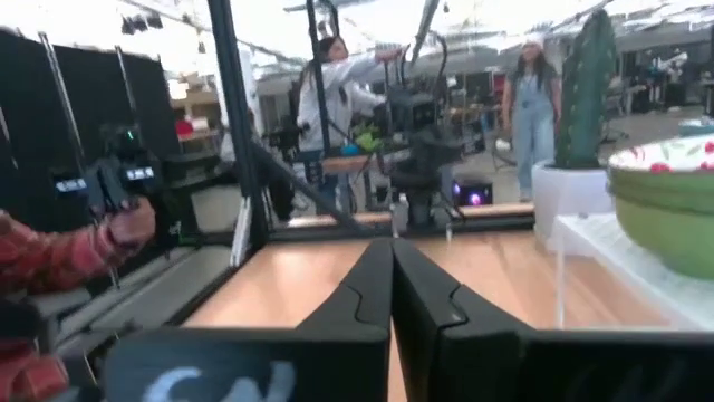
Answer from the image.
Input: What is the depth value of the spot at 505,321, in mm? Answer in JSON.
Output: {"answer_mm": 61}
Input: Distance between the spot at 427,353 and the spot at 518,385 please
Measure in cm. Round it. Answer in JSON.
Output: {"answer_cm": 3}
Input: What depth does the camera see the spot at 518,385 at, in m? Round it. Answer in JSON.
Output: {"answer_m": 0.04}
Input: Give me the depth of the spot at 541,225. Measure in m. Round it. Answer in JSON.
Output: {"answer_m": 0.70}
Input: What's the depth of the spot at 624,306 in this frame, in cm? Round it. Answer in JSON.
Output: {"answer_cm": 47}
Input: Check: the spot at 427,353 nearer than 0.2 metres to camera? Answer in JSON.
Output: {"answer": true}
